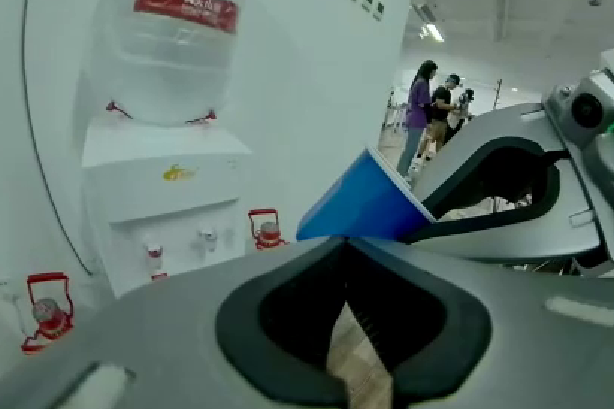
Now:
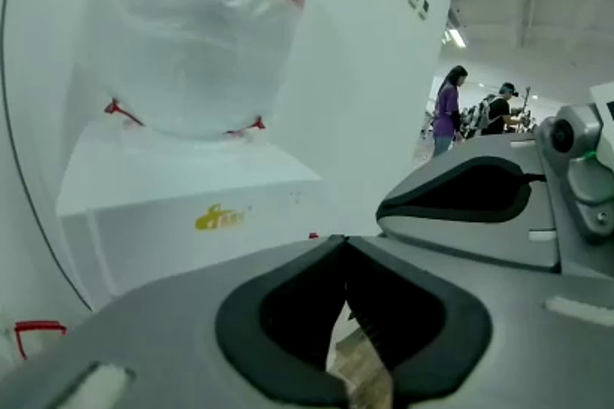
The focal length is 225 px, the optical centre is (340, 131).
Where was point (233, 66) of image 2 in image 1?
[187, 79]
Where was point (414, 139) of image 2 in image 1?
[378, 133]
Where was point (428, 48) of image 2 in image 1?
[384, 47]
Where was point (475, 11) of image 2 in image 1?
[451, 6]
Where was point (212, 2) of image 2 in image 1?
[170, 42]
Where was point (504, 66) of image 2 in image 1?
[480, 59]
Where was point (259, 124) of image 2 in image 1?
[211, 116]
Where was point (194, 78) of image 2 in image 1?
[163, 87]
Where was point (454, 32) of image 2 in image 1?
[432, 27]
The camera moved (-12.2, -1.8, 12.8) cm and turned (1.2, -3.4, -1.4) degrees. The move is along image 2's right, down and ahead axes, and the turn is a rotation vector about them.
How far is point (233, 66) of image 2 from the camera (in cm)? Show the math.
In image 1: (187, 79)
Lens distortion: too large to triangulate
Depth by eye ~ 22.1 cm
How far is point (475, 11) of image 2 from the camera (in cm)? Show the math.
In image 1: (451, 6)
Lens distortion: too large to triangulate
Depth by eye ~ 409.0 cm
